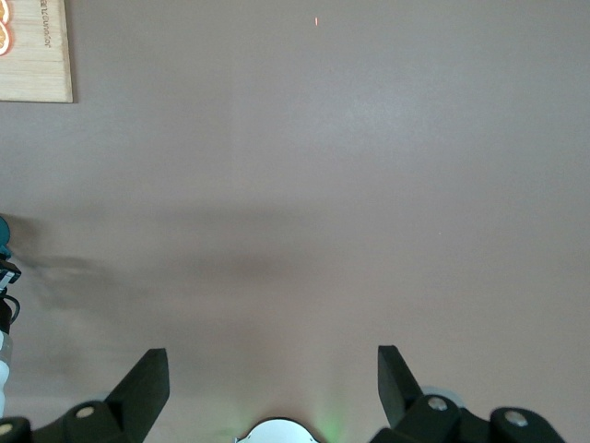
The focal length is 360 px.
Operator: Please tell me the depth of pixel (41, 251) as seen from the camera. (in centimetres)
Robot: 67.6 centimetres
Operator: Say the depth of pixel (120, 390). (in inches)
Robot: 4.6 inches
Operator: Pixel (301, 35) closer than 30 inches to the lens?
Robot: yes
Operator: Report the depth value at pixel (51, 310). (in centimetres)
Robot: 69.9 centimetres
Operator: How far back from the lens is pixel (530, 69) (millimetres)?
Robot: 578 millimetres
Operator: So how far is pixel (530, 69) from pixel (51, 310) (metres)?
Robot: 0.974 metres
